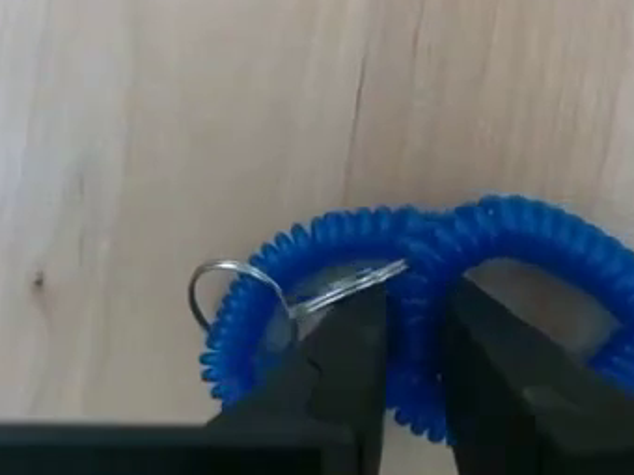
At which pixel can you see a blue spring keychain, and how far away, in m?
(543, 252), 0.101 m

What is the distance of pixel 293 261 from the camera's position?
11.3 centimetres

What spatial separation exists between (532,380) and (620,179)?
0.184ft

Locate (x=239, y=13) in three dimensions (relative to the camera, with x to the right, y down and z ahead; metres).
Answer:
(-0.015, -0.045, 0.121)

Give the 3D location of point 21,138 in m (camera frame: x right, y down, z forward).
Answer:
(-0.065, -0.022, 0.137)

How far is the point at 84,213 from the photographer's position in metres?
0.135

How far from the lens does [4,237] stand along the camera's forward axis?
0.141 m

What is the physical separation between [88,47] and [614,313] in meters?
0.117

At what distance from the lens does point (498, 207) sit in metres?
0.103

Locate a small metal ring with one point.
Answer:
[217,293]

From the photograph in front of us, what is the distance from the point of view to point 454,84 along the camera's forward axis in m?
0.111

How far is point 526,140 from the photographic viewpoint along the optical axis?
10.9cm

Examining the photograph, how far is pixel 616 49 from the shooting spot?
0.103 m

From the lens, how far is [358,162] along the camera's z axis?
0.118 metres

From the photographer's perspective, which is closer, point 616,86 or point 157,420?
point 616,86

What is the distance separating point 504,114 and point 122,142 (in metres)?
0.079

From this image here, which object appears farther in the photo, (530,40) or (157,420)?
(157,420)

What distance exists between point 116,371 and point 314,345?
3.01 inches
